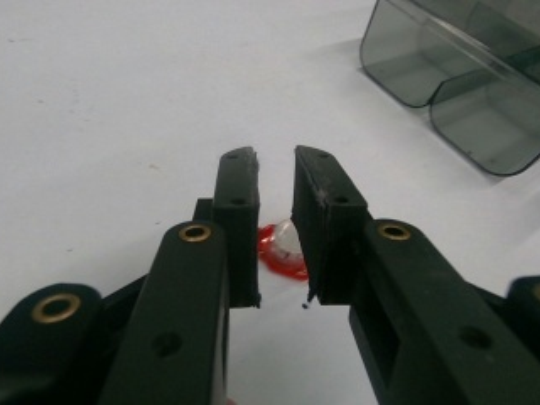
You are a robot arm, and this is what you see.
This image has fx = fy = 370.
Checking: how far is the point at (145, 63) from my camera right now, in m? Round it. 0.21 m
Camera distance of the point at (73, 230), in m? Round it. 0.14 m
Next: the point at (355, 53) or the point at (496, 71), which is closer to the camera? The point at (496, 71)
From where the camera stands, is the point at (43, 61) or the point at (260, 49) closer? The point at (43, 61)
Please report the distance between the lens and the point at (527, 240). (in m) Round it. 0.18 m
Between the point at (43, 61) and the point at (355, 53), what's the distance, in m? Round it. 0.20 m
In three-dimensional space, how far apart are the point at (145, 63) and the point at (496, 71), in m? Round it. 0.18 m
Give me the direct distance from the point at (73, 230) to the point at (527, 240). (in m) Round it. 0.20 m
